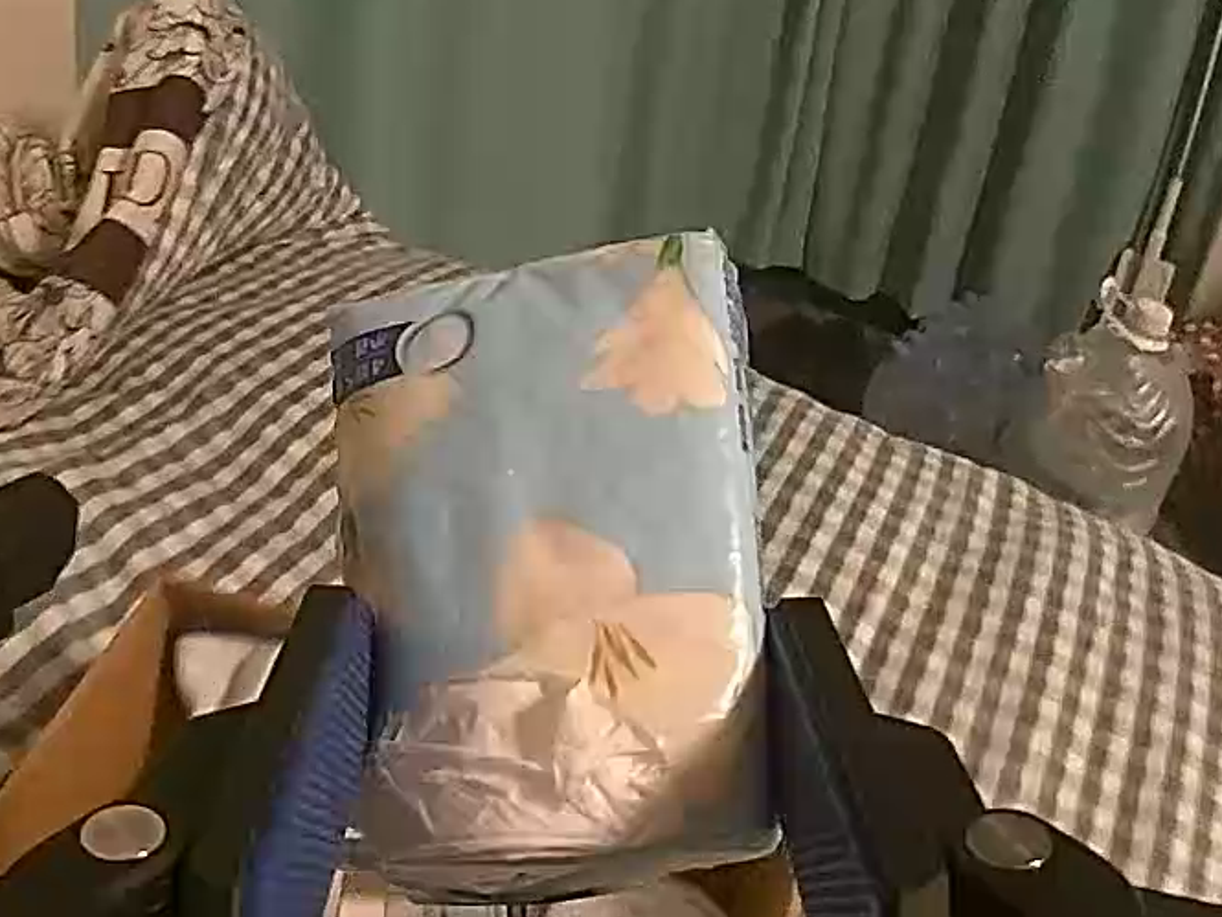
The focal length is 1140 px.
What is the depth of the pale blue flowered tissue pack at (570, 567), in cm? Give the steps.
Physical size: about 4.5 cm
Edge pixels: (347, 579), (758, 557)
Size in the image = sqrt((758 - 347)^2 + (579 - 557)^2) = 412 px
Distance = focal length * physical size / size in the image = 1140 * 4.5 / 412 = 12.5 cm
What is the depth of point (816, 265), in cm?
239.4
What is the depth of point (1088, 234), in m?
2.066
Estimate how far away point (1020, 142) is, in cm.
205.8
